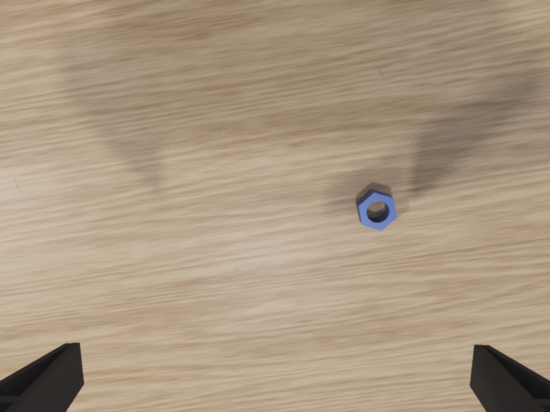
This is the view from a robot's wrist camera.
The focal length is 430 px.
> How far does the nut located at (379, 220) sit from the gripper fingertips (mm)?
78 mm in a straight line.
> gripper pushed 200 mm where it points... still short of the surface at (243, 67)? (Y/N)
N.
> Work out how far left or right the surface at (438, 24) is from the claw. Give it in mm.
Looks like 55 mm right.
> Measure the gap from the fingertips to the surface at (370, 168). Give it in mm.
Around 86 mm, I'd say.
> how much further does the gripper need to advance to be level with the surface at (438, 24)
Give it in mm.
Roughly 68 mm ahead of the tips.
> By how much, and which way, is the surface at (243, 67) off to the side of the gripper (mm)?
12 mm left, roughly.
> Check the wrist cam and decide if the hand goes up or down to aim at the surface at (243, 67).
Up, in the camera frame.
